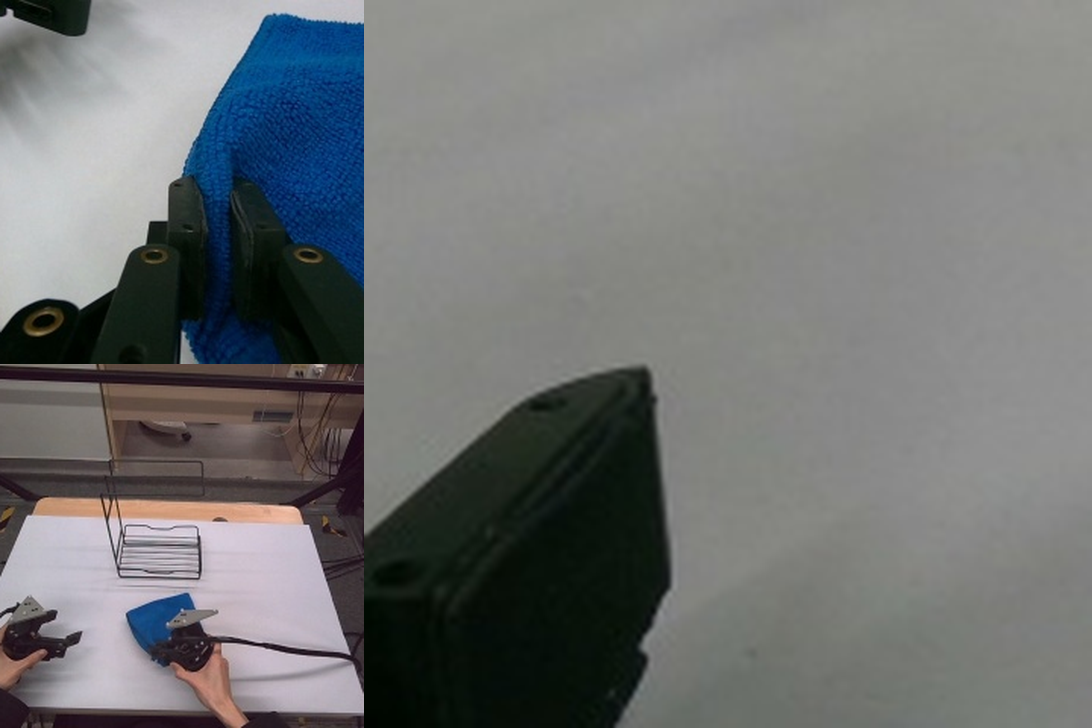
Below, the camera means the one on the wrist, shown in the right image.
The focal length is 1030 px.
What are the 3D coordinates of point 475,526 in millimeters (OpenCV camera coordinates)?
(-16, 11, 72)

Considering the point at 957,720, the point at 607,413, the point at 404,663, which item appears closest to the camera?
the point at 404,663

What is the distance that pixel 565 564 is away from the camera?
0.08m

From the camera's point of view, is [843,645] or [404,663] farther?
[843,645]

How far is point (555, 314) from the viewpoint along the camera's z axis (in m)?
0.16

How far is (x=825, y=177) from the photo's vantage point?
16.6 cm

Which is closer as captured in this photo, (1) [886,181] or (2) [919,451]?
(2) [919,451]

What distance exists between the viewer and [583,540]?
82 millimetres

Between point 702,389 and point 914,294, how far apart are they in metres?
0.03

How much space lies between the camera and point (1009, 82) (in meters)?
0.17

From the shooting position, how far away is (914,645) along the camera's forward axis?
123mm

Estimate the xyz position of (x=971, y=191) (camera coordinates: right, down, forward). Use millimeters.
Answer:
(39, -28, 162)

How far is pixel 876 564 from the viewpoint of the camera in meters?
0.13

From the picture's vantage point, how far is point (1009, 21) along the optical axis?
0.604 feet

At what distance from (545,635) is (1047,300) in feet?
0.32

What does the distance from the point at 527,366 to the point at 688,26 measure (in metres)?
0.07

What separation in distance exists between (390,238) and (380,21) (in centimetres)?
5.0

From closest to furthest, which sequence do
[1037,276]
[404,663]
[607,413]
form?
[404,663] < [607,413] < [1037,276]

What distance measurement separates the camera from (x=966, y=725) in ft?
0.39

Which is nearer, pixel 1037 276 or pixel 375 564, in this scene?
pixel 375 564

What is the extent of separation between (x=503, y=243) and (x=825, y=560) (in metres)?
0.07

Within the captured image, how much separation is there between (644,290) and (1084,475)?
6.9 centimetres

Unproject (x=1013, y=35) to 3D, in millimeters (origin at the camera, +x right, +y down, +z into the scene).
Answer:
(52, -61, 182)
